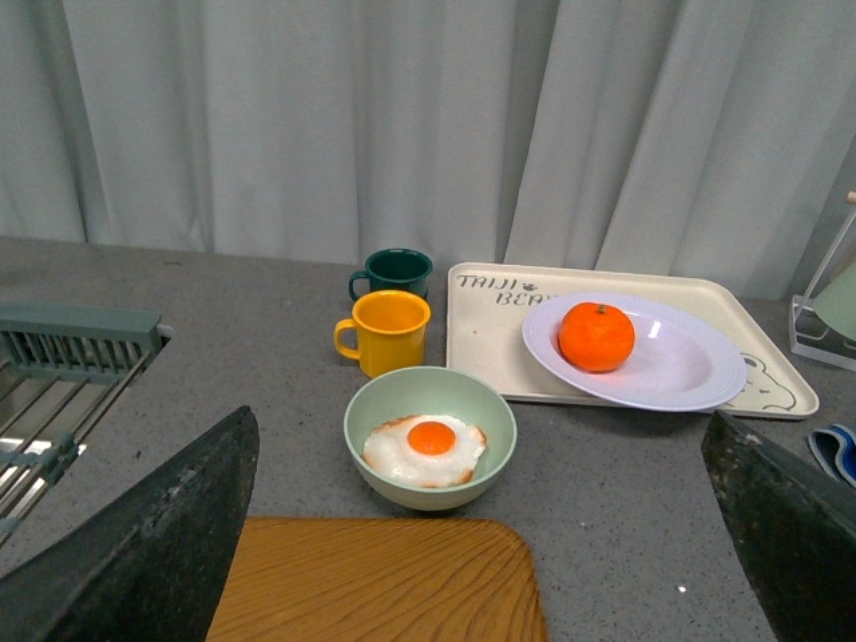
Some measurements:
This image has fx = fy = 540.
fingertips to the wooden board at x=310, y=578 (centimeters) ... 29.5
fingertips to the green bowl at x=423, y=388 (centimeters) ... 36.9
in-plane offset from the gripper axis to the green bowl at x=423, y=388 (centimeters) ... left 1.3 / down 21.3
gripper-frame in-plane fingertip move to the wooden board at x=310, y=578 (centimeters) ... left 8.6 / down 24.6
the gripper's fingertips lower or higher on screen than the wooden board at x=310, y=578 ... higher
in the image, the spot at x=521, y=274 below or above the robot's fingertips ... above
